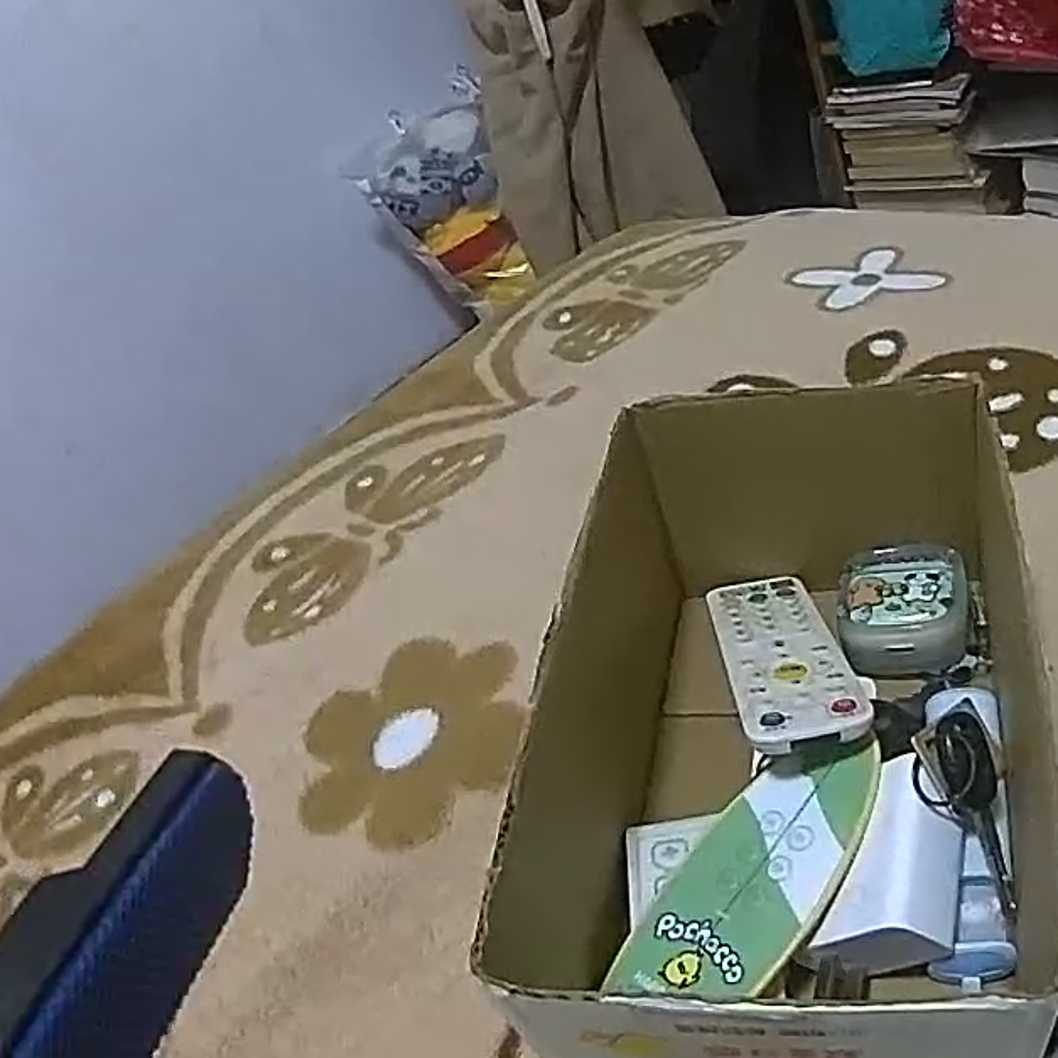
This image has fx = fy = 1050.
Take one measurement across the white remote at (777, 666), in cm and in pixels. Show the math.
Actual size ≈ 4.0 cm
Opposite edges: (730, 680), (838, 649)
Size in the image = √((838 − 730)² + (680 − 649)²) = 112 px
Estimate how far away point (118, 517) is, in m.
1.262
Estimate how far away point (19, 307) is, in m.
1.120
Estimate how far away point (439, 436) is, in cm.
67.5
